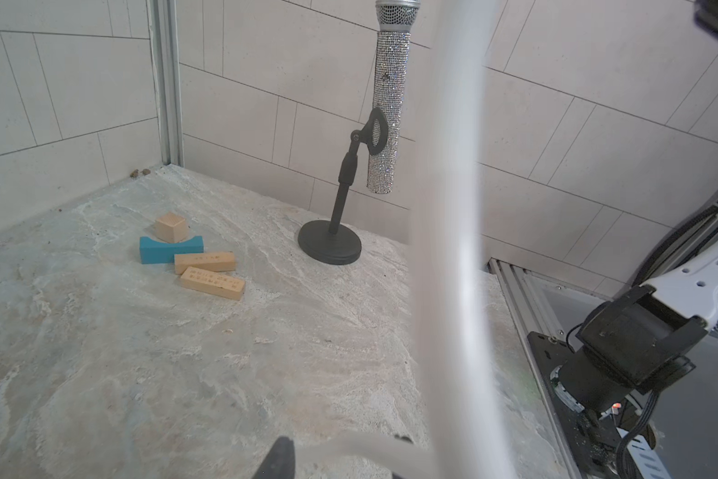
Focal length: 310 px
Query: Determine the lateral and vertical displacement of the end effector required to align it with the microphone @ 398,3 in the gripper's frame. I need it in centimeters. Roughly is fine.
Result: It's 6 centimeters right and 18 centimeters up in the gripper's frame.
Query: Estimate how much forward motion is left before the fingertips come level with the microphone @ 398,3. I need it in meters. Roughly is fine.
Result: 0.37 meters.
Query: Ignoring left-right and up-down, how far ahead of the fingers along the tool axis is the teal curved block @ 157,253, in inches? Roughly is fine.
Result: Approx. 12 inches.
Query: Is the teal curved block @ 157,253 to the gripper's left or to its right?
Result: I'd say left.
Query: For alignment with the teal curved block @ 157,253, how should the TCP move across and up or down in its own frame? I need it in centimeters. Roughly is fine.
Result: Move 24 centimeters left and 7 centimeters down.
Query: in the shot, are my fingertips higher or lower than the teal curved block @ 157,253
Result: In the shot, the fingertips appear lower than the teal curved block @ 157,253.
